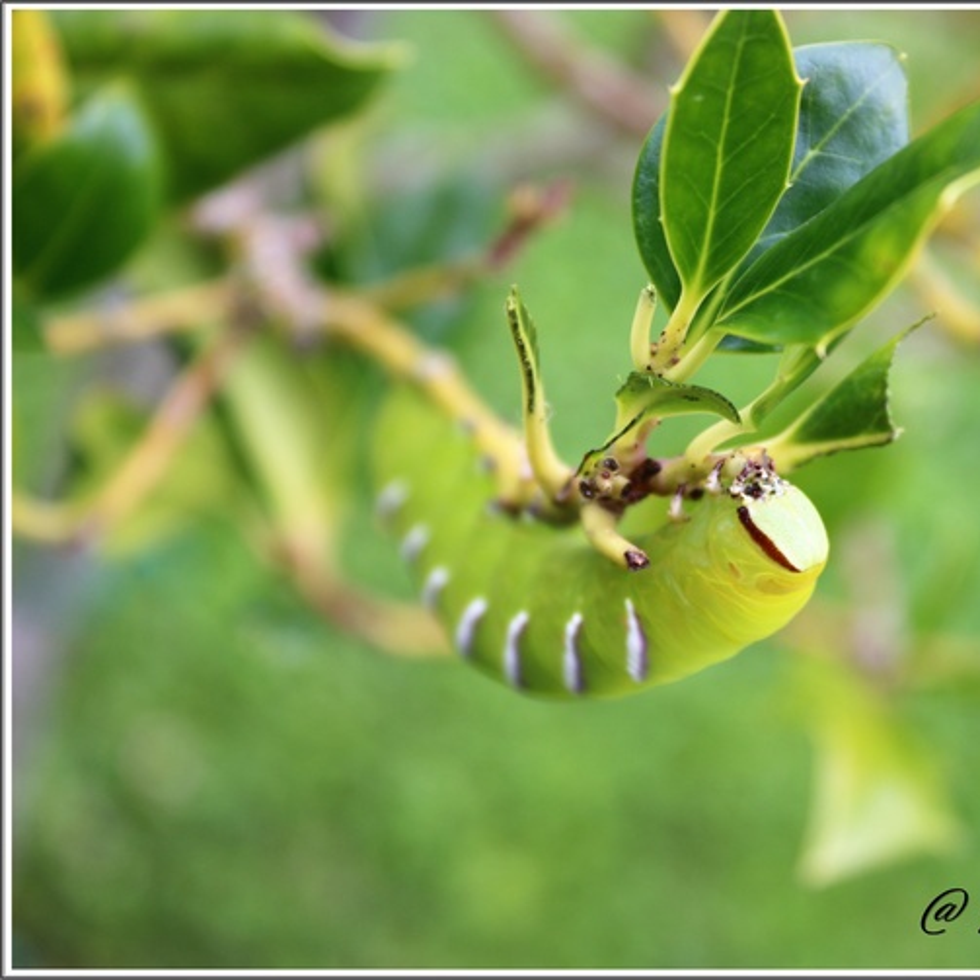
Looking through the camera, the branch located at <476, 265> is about 12 inches away.
